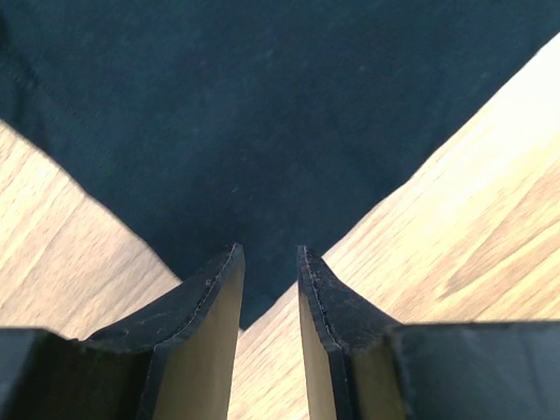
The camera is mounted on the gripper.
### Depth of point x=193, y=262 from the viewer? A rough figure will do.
0.20 metres

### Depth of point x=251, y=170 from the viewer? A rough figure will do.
0.18 metres

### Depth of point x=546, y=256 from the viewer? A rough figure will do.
0.19 metres

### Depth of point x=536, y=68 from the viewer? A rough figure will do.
0.17 metres

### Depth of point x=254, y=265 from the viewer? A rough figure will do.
0.20 metres

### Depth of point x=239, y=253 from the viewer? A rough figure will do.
0.15 metres

